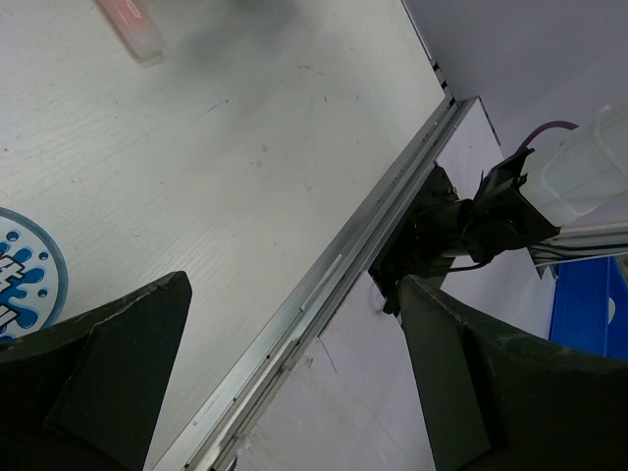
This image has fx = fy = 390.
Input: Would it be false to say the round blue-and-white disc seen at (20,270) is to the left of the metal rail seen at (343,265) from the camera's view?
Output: no
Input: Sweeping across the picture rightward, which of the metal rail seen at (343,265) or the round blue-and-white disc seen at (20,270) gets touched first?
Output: the round blue-and-white disc
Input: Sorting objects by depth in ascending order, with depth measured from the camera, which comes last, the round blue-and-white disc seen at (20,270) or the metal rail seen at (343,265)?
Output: the metal rail
